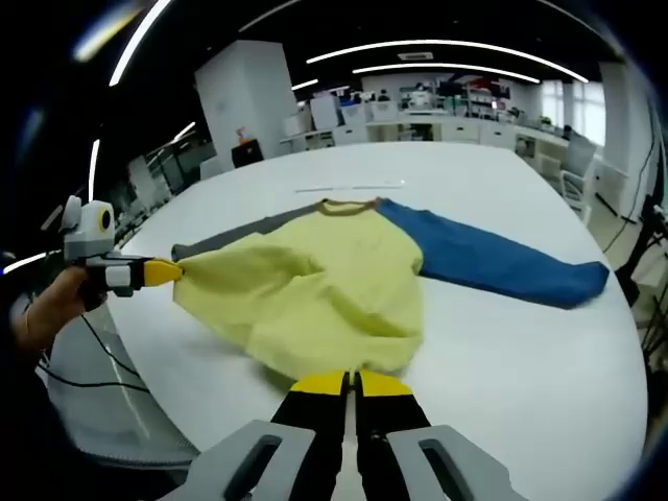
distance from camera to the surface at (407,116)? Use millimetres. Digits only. 2073
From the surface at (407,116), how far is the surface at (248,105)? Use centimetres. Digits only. 198.9
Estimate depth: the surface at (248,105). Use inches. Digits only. 81.2
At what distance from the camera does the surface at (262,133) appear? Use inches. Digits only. 92.4
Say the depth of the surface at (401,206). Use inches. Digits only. 15.3
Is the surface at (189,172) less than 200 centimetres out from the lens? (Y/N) N
